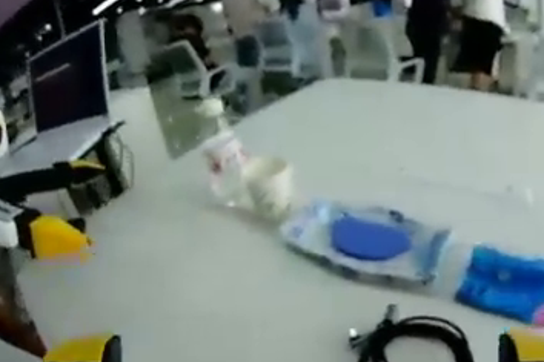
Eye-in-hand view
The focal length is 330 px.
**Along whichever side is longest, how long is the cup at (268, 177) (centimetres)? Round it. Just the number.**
9

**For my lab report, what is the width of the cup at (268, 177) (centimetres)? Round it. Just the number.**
6

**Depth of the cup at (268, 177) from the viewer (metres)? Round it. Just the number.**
0.48

